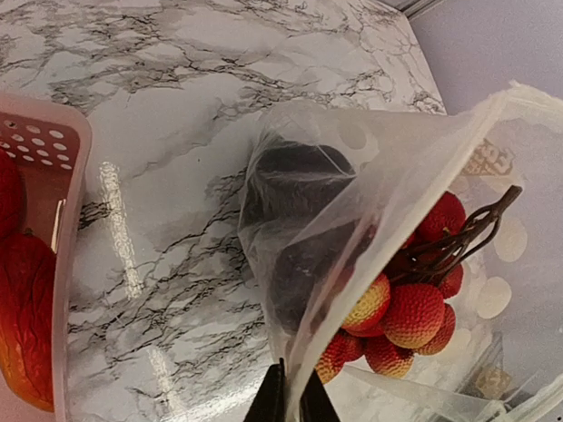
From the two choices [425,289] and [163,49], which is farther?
[163,49]

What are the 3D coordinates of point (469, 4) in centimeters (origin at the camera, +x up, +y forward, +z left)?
(40.7, 42.7, -36.4)

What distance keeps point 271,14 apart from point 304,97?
119 mm

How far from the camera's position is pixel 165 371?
199 mm

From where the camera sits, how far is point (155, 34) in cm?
24.0

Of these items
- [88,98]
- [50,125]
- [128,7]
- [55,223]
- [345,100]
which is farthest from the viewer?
[345,100]

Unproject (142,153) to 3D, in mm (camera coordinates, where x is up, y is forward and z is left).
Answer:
(45, 221, 109)

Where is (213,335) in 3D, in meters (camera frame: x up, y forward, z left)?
(-0.098, 0.224, 0.054)

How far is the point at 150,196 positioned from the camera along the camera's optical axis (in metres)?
0.219

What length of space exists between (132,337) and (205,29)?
287 mm

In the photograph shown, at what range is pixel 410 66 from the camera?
1.526ft

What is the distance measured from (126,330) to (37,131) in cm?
14.6

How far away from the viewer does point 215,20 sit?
0.276 m

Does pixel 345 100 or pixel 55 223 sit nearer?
pixel 55 223

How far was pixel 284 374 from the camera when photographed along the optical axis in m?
0.083

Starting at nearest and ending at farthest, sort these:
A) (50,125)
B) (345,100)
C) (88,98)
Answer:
(50,125) < (88,98) < (345,100)

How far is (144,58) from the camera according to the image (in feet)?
0.761

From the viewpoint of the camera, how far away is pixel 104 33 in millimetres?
214

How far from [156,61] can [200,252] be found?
0.174 metres

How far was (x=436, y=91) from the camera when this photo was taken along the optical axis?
502 millimetres

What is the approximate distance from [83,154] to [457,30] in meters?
0.650

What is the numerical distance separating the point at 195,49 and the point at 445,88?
0.494m

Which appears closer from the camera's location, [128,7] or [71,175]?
[71,175]
